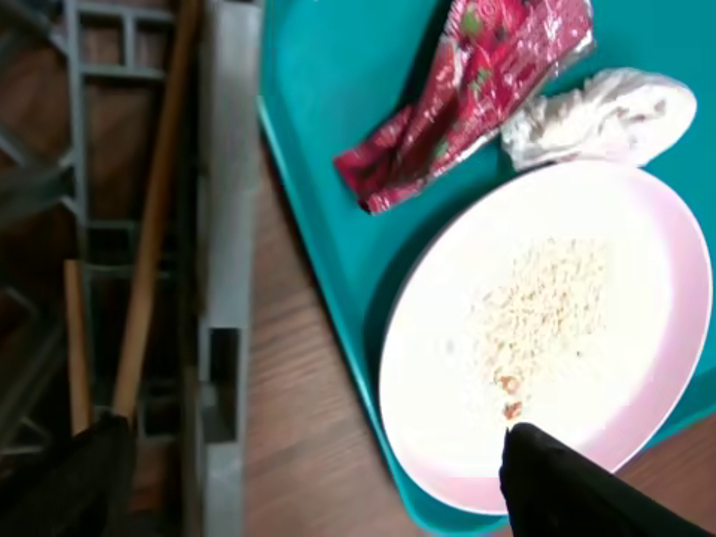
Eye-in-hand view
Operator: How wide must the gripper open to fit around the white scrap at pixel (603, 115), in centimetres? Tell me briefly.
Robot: About 3.4cm.
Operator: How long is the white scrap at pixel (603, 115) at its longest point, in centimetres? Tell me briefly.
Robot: 7.9cm, roughly.
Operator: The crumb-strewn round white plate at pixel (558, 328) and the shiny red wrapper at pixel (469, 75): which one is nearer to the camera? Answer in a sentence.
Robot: It's the shiny red wrapper.
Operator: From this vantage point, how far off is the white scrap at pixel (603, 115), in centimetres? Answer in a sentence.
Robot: That's 19.7cm.
